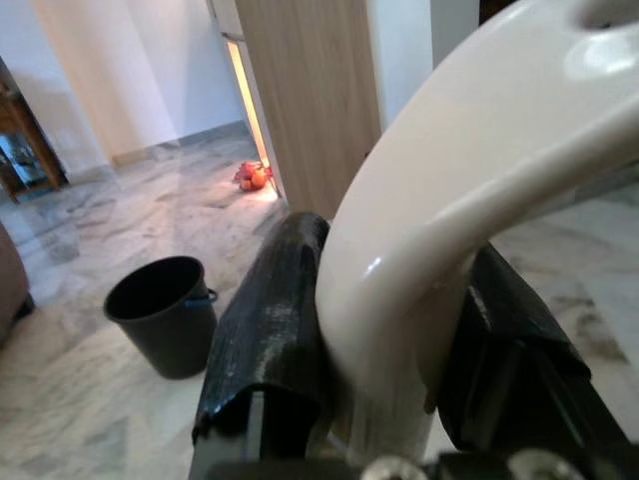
Q: Estimate, in the real 3D scene, the distance from the surface at (601, 458) to the surface at (615, 104). I need it in inches.
A: roughly 2.1 inches
Q: Estimate, in the real 3D scene, the distance from the surface at (144, 345) to the surface at (546, 94). I need it in inches.
A: roughly 45.7 inches
Q: Estimate, in the real 3D scene, the distance from the surface at (404, 400) to the surface at (453, 236). I need it in inches.
A: roughly 1.1 inches
Q: What's the range from the camera to the surface at (453, 236) in inches?
A: Roughly 2.5 inches.
Q: How far does the surface at (546, 94) lie from the point of view of this shot in inches?
A: Depth: 2.3 inches.
